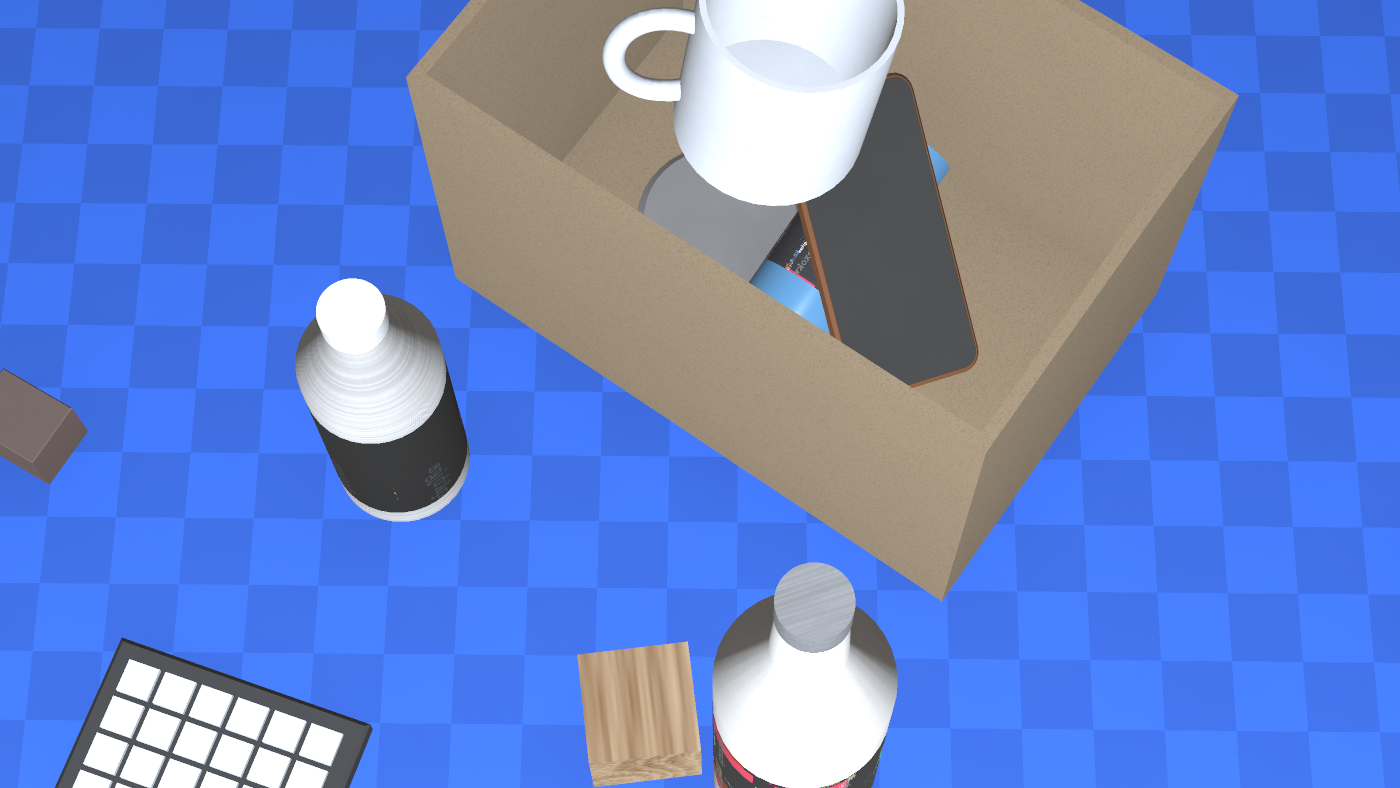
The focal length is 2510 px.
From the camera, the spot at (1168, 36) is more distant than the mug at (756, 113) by 0.9 feet.
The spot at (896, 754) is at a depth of 4.0 feet.
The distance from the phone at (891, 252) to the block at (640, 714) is 0.8 feet.
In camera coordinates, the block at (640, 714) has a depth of 3.8 feet.
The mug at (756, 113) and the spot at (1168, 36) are 1.2 feet apart.
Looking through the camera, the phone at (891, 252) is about 3.9 feet away.
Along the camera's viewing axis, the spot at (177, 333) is 4.2 feet out.
